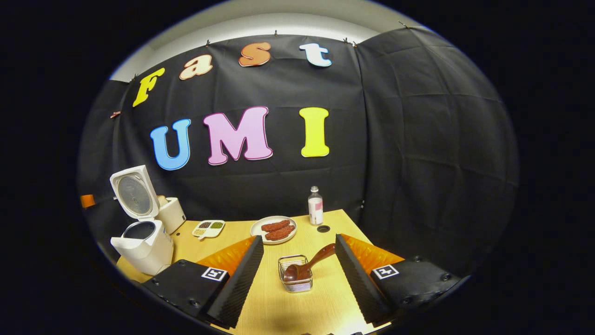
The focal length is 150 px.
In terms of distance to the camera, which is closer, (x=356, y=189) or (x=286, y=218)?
(x=286, y=218)

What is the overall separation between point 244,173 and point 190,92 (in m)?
0.660

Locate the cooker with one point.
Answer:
[142, 242]

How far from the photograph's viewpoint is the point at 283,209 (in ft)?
2.756

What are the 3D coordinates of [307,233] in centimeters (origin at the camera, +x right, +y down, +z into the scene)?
(4.0, 28.4, 56.0)

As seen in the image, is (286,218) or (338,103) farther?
(338,103)

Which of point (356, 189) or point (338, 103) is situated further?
point (356, 189)

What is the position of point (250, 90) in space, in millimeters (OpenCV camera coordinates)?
(-257, -499, 673)

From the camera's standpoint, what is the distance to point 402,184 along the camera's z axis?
679 mm

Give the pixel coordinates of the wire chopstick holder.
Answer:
(295, 284)

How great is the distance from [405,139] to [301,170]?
61.4 centimetres

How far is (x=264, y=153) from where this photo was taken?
29.81 inches

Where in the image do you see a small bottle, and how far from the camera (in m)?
(314, 205), 0.595 m

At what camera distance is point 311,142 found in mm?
806

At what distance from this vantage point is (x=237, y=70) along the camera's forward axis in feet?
2.033

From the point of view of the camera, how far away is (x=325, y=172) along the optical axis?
33.85 inches

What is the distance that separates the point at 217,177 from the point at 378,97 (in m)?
1.102

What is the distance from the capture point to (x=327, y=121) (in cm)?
81.0

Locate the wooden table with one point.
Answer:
[279, 311]

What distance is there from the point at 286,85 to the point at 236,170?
0.603 meters

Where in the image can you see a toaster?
(170,214)

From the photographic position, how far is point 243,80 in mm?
647

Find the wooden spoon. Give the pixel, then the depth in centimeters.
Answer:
(310, 264), 25.7 centimeters
